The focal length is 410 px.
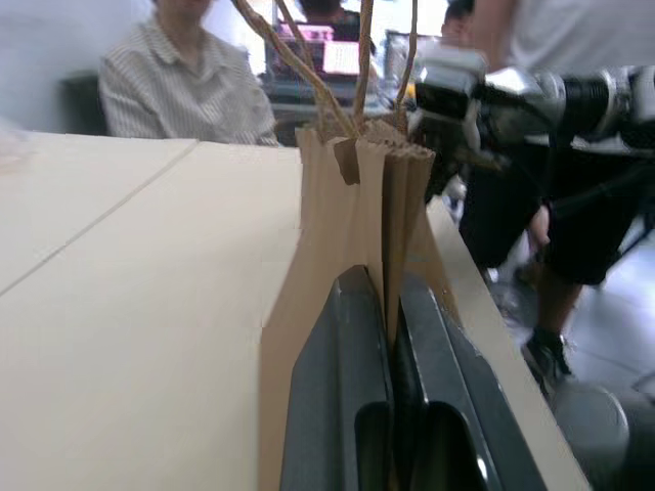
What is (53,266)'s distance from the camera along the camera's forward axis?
0.344 meters

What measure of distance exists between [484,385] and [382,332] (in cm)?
1.7

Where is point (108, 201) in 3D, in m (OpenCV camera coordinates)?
(-0.255, -0.055, 0.476)

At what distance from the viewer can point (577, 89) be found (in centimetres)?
36.5

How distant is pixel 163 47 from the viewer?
867mm

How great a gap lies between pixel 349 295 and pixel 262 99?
100.5 cm

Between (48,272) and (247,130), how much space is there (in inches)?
27.66

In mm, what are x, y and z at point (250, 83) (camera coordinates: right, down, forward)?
(-180, -396, 972)

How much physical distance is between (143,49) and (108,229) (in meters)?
0.627

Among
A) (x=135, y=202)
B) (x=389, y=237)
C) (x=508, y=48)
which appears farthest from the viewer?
(x=508, y=48)

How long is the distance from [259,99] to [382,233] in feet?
3.265

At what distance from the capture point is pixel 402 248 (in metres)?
0.075

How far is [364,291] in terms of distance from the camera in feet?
0.235

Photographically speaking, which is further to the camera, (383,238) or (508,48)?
(508,48)

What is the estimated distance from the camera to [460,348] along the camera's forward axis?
0.217 feet

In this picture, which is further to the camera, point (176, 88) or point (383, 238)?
point (176, 88)

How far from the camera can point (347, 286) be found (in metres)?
0.074

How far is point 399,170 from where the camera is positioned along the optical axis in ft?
0.237

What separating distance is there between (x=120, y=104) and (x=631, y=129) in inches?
35.04

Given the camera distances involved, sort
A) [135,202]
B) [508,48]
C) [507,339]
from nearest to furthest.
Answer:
1. [507,339]
2. [135,202]
3. [508,48]

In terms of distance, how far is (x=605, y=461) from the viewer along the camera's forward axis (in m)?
0.333

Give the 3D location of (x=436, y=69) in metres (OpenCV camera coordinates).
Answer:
(0.080, -0.129, 0.289)

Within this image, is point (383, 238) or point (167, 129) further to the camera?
point (167, 129)
